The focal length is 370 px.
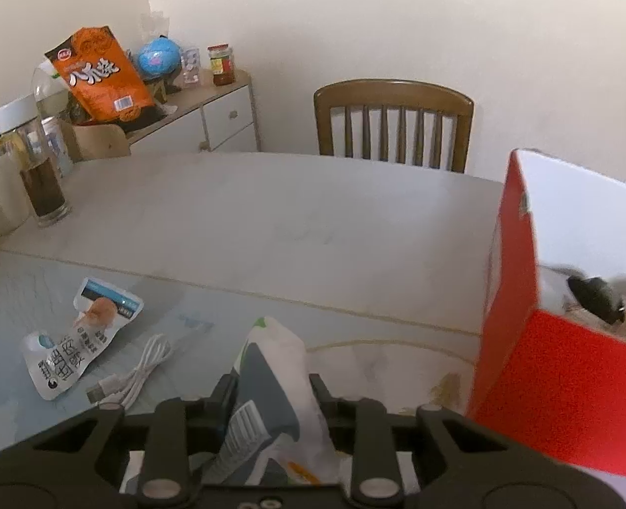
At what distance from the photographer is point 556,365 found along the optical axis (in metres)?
0.130

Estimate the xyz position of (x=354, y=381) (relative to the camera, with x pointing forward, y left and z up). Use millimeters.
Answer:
(221, -27, -79)

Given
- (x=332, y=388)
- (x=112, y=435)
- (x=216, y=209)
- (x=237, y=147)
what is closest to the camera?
(x=112, y=435)

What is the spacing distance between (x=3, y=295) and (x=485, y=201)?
572mm

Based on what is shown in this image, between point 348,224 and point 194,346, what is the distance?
0.195 meters

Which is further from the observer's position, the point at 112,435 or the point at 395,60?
the point at 395,60

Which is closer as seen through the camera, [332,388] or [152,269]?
[332,388]

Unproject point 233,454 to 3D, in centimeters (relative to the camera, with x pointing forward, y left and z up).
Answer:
(9.3, 2.2, -5.7)

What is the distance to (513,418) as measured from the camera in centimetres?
15.9

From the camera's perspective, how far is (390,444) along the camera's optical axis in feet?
0.224

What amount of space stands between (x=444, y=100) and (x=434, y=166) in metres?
0.207

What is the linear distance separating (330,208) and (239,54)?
2.858 feet

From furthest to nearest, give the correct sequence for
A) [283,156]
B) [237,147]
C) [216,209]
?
[237,147] > [283,156] > [216,209]

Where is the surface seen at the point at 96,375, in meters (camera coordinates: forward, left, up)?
(0.224, 0.156, -0.085)

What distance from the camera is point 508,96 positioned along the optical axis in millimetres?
867

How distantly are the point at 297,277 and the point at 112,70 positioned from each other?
1.869 feet

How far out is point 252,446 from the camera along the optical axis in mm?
92

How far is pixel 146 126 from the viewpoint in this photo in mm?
671

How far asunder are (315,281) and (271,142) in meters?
0.959

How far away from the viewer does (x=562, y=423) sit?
0.145m

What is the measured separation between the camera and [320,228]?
1.196 ft

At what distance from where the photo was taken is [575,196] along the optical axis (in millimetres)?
258

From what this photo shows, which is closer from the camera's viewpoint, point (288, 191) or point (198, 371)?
point (198, 371)
